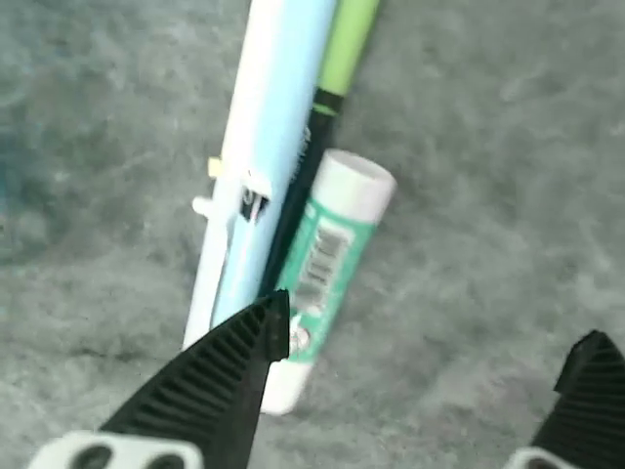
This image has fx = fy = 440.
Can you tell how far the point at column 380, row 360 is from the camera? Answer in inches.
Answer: 6.0
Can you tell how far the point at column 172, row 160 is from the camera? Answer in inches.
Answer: 5.1
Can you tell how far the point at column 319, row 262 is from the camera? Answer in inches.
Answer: 4.9
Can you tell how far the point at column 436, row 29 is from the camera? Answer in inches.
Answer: 4.5
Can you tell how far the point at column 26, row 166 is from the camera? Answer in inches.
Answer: 5.2
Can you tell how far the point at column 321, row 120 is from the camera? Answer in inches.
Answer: 4.7
